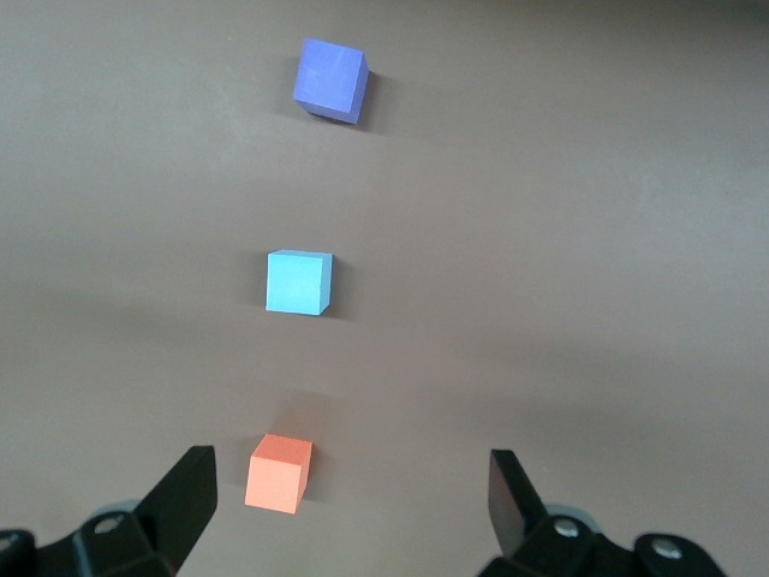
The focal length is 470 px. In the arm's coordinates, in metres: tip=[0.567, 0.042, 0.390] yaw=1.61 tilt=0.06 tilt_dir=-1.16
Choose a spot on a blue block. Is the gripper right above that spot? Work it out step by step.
Blue block: at (299, 281)
Spot straight below the gripper: (394, 295)
Error right in the picture ≈ -0.097 m
Error up in the picture ≈ 0.024 m
Picture right, in the arm's axes = (cos(yaw), sin(yaw)) = (cos(1.61), sin(1.61)) = (-0.039, 0.999)
Picture up, in the arm's axes = (-sin(yaw), cos(yaw)) = (-0.999, -0.039)
Move = error right · picture right + error up · picture up = -0.097 · (-0.039, 0.999) + 0.024 · (-0.999, -0.039) = (-0.020, -0.098) m
Goal = tip + move = (0.567, 0.042) + (-0.020, -0.098) = (0.547, -0.056) m
Length of the move = √((-0.020)² + (-0.098)²) = 0.100 m
Lined up (within 0.02 m)? 0.100 ≥ 0.02, so no
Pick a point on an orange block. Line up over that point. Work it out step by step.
Orange block: at (280, 474)
Spot straight below the gripper: (394, 295)
Error right in the picture ≈ -0.132 m
Error up in the picture ≈ -0.201 m
Picture right, in the arm's axes = (cos(yaw), sin(yaw)) = (cos(1.61), sin(1.61)) = (-0.039, 0.999)
Picture up, in the arm's axes = (-sin(yaw), cos(yaw)) = (-0.999, -0.039)
Move = error right · picture right + error up · picture up = -0.132 · (-0.039, 0.999) + (-0.201) · (-0.999, -0.039) = (0.206, -0.124) m
Goal = tip + move = (0.567, 0.042) + (0.206, -0.124) = (0.773, -0.082) m
Length of the move = √(0.206² + (-0.124)²) = 0.240 m
Already lined up (within 0.02 m)? 0.240 ≥ 0.02, so no
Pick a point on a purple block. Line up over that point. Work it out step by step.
Purple block: at (328, 78)
Spot straight below the gripper: (394, 295)
Error right in the picture ≈ -0.060 m
Error up in the picture ≈ 0.226 m
Picture right, in the arm's axes = (cos(yaw), sin(yaw)) = (cos(1.61), sin(1.61)) = (-0.039, 0.999)
Picture up, in the arm's axes = (-sin(yaw), cos(yaw)) = (-0.999, -0.039)
Move = error right · picture right + error up · picture up = -0.060 · (-0.039, 0.999) + 0.226 · (-0.999, -0.039) = (-0.223, -0.069) m
Goal = tip + move = (0.567, 0.042) + (-0.223, -0.069) = (0.344, -0.027) m
Length of the move = √((-0.223)² + (-0.069)²) = 0.233 m
Already lined up (within 0.02 m)? 0.233 ≥ 0.02, so no
